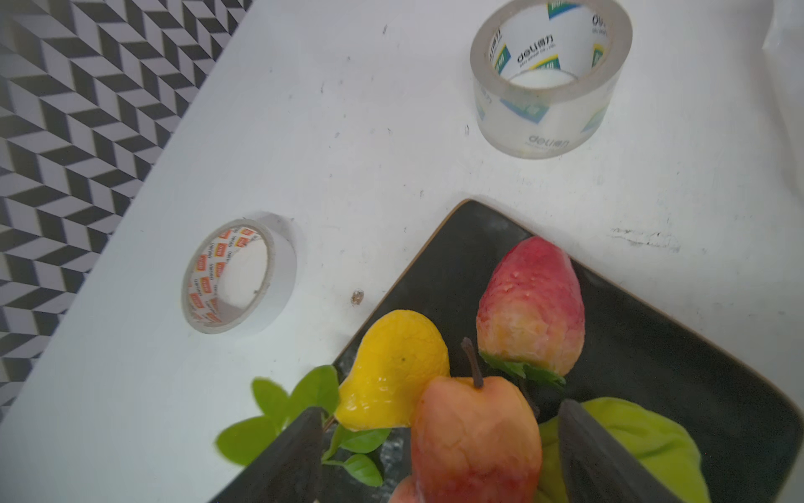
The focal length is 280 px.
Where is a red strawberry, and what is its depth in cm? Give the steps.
Position in the image: (531, 309)
Endpoints: (517, 363), (558, 247)
Apparent size = √((558 − 517)² + (363 − 247)²) = 123 px
Real size ≈ 6.3 cm
Depth = focal length × real size / apparent size = 280 × 6.3 / 123 = 14.3 cm
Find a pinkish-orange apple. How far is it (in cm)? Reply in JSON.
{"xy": [474, 439], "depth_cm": 9.4}
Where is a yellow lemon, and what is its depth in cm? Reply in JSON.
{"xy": [392, 370], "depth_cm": 14.5}
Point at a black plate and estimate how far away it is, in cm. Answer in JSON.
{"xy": [652, 331], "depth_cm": 15.2}
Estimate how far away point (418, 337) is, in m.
0.151
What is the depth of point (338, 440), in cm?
15.8
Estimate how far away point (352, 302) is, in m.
0.220
